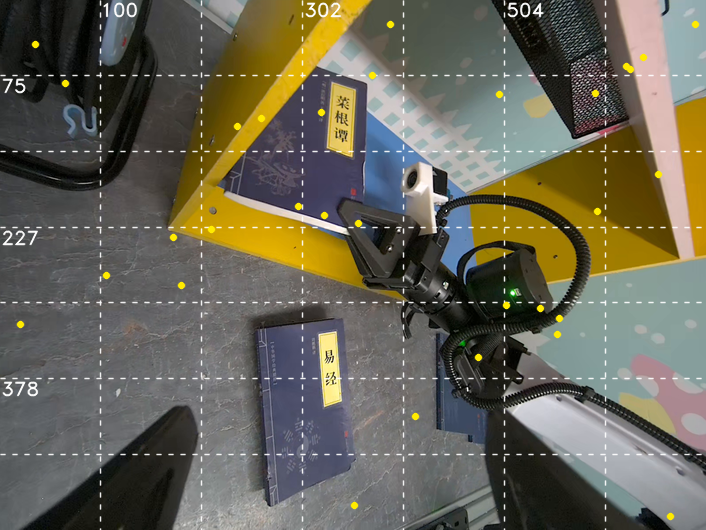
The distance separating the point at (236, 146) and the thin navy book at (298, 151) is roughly 6.6cm.
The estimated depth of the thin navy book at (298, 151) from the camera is 26.4cm.
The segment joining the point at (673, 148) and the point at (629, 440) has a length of 23.7cm.
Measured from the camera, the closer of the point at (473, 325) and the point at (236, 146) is the point at (236, 146).
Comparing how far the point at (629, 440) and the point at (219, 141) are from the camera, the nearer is the point at (219, 141).
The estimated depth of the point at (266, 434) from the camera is 34.6cm.
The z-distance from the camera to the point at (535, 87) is 63.6cm.
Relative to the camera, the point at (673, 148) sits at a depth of 21.3cm.
